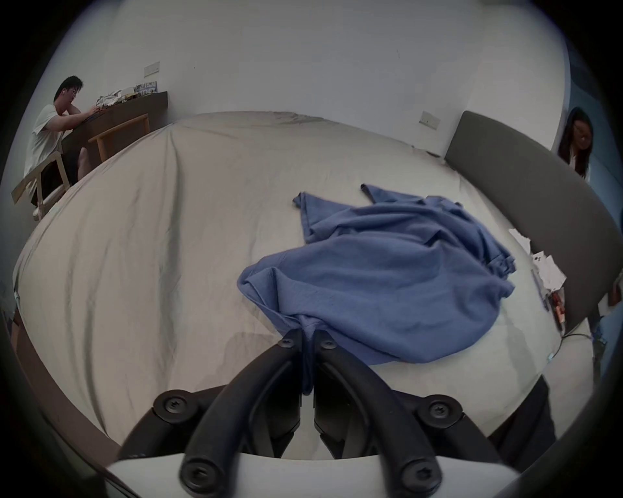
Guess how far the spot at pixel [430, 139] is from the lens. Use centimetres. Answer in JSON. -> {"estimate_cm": 108.3}
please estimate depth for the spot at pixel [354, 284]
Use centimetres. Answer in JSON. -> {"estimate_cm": 19.2}
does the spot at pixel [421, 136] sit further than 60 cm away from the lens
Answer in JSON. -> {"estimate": true}
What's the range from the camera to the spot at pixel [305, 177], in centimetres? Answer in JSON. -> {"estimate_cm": 35.3}
